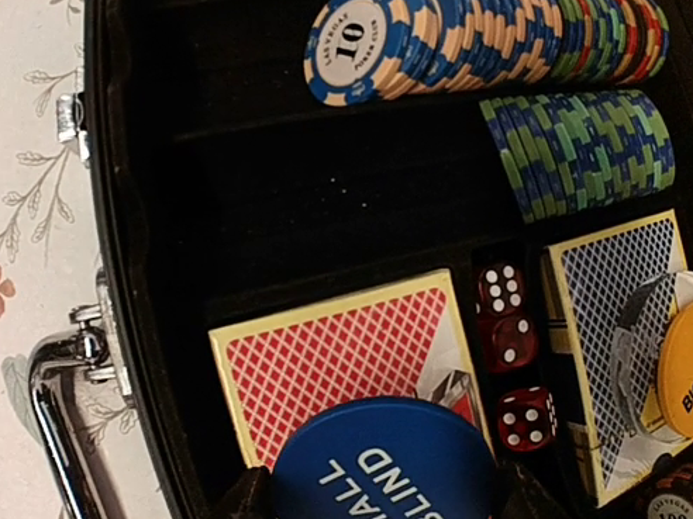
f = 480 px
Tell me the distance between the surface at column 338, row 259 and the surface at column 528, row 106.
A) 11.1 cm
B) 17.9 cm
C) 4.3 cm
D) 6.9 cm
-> D
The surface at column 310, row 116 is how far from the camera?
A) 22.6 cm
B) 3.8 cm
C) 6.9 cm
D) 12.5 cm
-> D
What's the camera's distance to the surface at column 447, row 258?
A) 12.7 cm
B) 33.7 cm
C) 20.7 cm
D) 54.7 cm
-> A
